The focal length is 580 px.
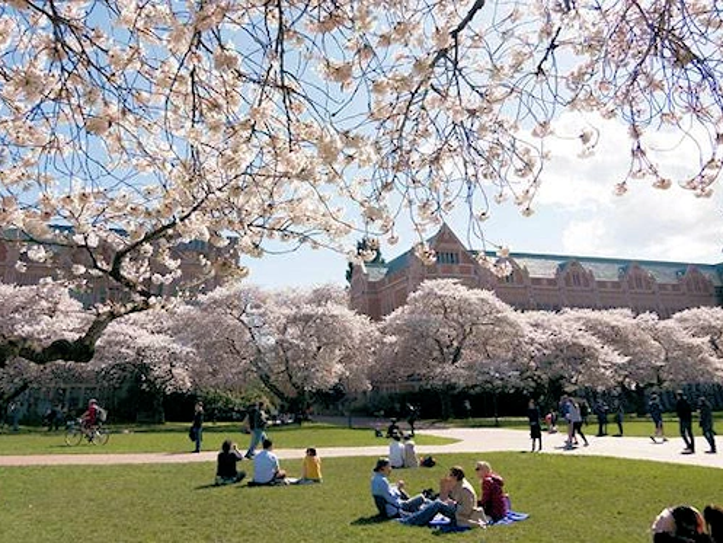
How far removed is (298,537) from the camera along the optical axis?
7.82 meters

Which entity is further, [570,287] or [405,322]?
[570,287]

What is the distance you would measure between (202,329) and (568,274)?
48564 millimetres

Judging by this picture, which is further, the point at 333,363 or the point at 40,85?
the point at 333,363

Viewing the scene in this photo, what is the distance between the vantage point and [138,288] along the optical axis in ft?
19.7

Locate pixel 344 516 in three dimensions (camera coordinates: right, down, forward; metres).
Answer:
(-0.29, 3.87, 9.24)

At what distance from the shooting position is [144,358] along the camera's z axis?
39.3 metres

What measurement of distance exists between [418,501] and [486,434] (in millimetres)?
18123

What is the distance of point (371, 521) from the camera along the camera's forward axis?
8.81m

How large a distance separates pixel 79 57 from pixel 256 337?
125 ft

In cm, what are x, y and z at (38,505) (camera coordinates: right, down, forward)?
(-559, 405, 973)

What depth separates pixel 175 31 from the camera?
3.63m

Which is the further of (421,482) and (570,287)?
(570,287)

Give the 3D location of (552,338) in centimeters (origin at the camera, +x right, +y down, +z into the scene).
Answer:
(1379, 488, 4353)

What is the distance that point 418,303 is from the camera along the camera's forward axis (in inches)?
1813

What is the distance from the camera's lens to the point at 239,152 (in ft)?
16.1

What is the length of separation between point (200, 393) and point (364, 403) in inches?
704

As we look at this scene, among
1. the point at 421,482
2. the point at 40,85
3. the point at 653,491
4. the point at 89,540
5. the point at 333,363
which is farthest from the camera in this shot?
the point at 333,363

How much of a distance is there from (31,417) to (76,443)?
26592 millimetres

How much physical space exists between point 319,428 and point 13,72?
29.2 metres

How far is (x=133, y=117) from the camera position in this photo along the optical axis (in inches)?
186

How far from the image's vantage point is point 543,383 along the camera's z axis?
44607 millimetres

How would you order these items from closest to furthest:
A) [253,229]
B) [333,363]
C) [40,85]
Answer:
[40,85] → [253,229] → [333,363]
